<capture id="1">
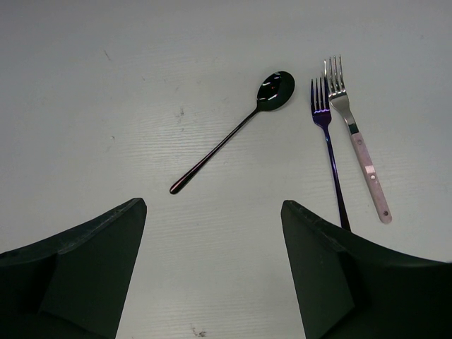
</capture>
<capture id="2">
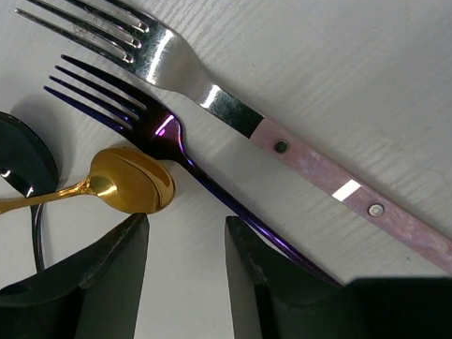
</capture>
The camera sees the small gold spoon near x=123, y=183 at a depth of 15.3 cm.
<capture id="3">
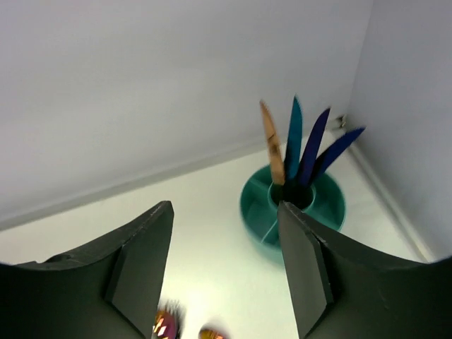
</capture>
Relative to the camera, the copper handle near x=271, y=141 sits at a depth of 34.5 cm.
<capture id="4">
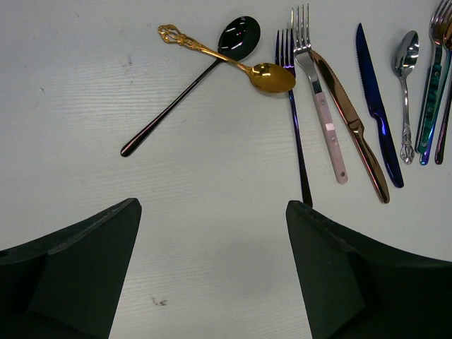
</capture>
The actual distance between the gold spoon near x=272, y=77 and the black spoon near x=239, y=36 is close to 5.7 cm.
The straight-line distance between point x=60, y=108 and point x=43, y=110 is 1.7 cm.
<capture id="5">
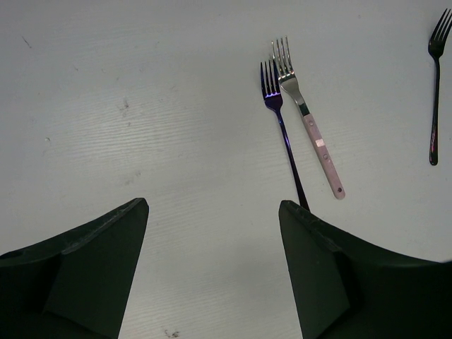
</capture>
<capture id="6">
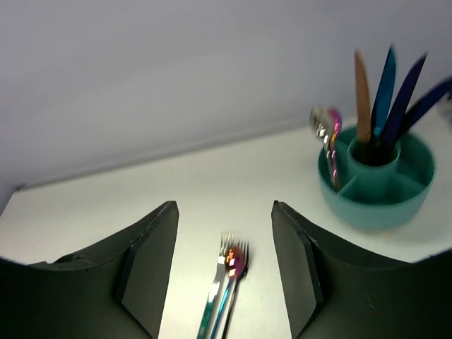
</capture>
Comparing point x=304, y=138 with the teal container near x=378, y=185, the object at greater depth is point x=304, y=138.
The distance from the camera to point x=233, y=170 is 59.0 cm.
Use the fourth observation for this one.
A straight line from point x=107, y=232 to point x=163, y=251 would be 21.5 cm long.
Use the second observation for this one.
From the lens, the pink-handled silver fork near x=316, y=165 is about 14.7 cm away.
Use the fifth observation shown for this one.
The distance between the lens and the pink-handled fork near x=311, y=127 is 34.5 cm.
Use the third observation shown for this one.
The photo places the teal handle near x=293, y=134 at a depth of 35.0 cm.
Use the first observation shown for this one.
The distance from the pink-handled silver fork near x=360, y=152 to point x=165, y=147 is 24.3 cm.
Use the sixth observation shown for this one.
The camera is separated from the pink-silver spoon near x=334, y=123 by 40.8 cm.
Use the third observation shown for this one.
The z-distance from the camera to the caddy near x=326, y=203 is 42.2 cm.
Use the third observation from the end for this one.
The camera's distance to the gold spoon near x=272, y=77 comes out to 30.9 cm.
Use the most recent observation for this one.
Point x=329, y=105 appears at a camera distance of 57.2 cm.
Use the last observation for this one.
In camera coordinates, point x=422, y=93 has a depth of 54.1 cm.
